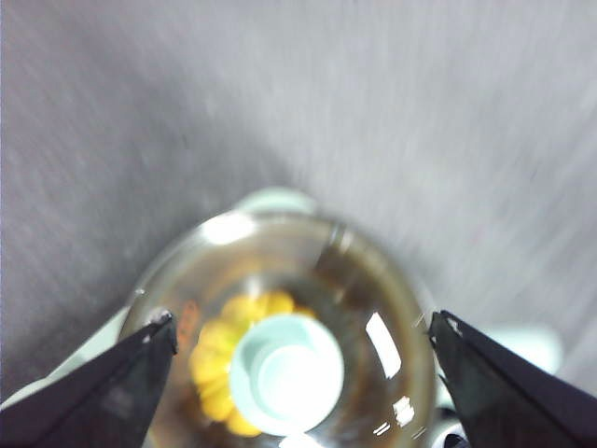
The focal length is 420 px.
what is distance between pixel x=451, y=348 and pixel x=280, y=64
(Unit: centimetres) Return JSON. Answer: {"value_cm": 35.0}
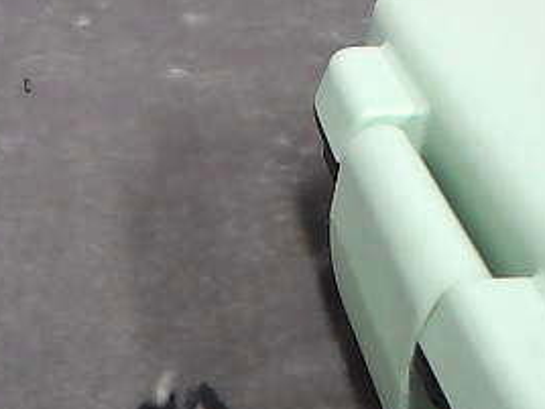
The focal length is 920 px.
what is distance between pixel x=279, y=249 and pixel x=373, y=216
(Unit: centimetres) Return JSON. Answer: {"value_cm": 9.3}
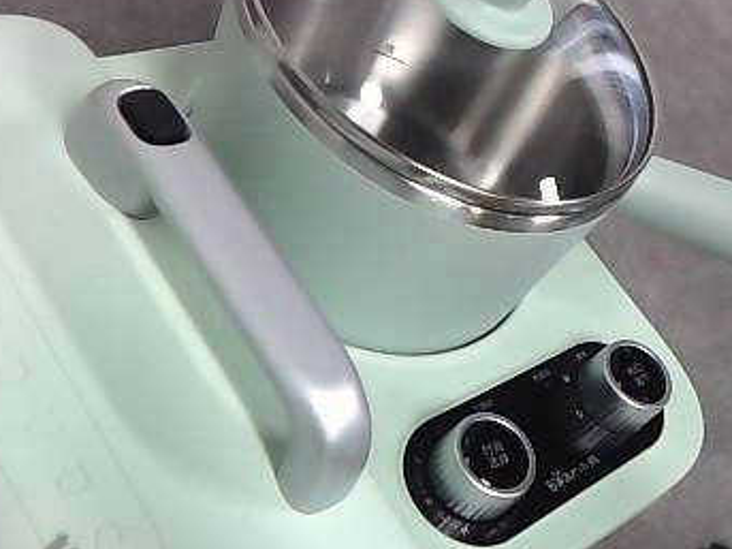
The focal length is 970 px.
what is distance between the lid @ x=447, y=37 and pixel x=107, y=159
(Unit: centimetres) Return JSON. Answer: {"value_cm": 11.5}
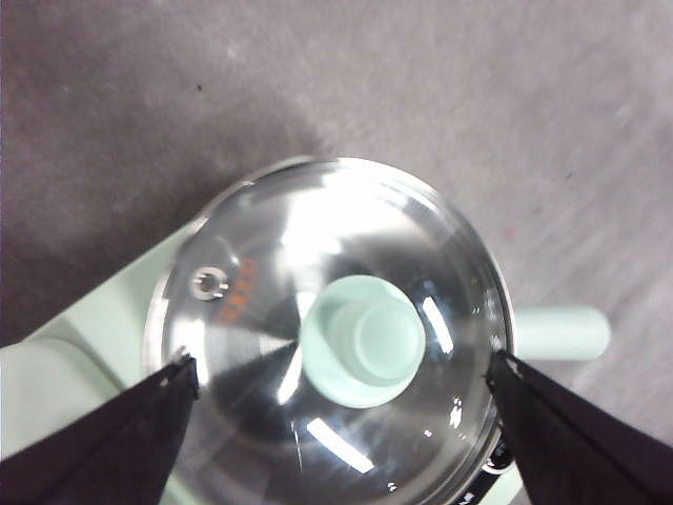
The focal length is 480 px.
what is distance between the mint-green knob @ x=363, y=340 and pixel x=389, y=366
(Unit: centimetres) Return JSON. Answer: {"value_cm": 1.2}
